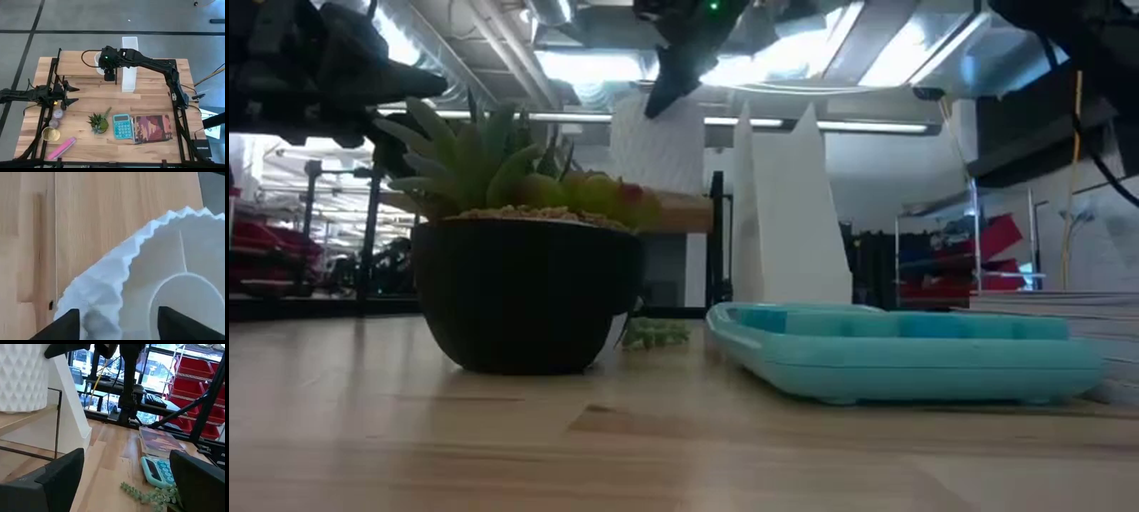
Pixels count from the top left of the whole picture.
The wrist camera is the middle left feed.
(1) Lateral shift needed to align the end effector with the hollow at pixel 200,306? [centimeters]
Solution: For the hollow at pixel 200,306: 6.6cm right.
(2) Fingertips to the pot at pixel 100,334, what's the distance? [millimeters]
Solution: I estimate 16mm.
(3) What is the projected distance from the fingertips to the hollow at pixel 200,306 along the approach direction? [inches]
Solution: About 2.3in, forward only.
